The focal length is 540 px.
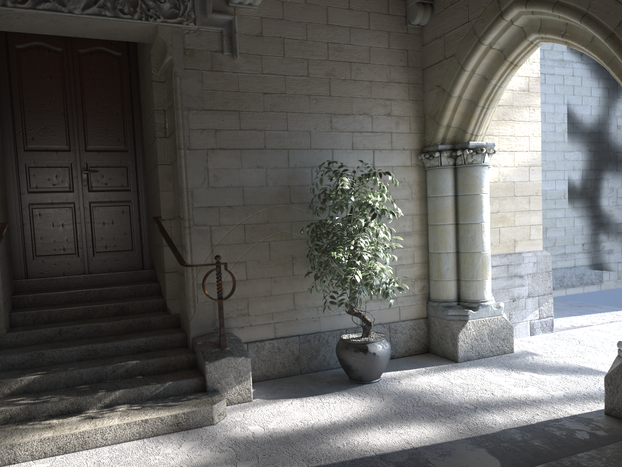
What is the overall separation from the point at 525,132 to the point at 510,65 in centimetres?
124

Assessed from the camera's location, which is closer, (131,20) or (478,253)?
(131,20)

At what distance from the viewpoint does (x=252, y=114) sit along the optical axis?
3907 millimetres

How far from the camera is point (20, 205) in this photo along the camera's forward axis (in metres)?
4.40

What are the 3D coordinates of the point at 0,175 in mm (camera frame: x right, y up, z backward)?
(-2351, 630, -4079)

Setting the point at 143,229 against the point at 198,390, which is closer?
the point at 198,390

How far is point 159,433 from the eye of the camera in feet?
10.1

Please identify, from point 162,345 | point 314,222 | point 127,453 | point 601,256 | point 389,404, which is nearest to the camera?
point 127,453

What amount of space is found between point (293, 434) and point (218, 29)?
2746mm

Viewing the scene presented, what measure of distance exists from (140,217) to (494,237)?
10.5ft

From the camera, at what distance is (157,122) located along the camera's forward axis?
13.2ft

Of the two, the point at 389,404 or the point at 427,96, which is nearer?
the point at 389,404

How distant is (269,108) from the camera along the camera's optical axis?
3955 mm

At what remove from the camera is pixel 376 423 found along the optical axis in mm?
3104

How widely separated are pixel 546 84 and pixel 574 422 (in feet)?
19.6

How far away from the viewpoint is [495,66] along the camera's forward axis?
3933mm

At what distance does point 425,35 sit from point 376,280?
7.22ft

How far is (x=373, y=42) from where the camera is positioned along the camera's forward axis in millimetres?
4272

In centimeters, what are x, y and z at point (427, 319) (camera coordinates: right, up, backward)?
(99, -52, -459)

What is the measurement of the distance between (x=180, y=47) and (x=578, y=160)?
3.93m

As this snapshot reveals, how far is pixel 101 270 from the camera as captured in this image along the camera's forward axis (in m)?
4.66

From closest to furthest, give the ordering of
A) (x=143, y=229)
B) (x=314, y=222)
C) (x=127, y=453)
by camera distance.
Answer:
(x=127, y=453), (x=314, y=222), (x=143, y=229)

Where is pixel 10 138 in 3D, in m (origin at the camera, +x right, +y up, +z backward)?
(-2.41, 0.96, -4.32)
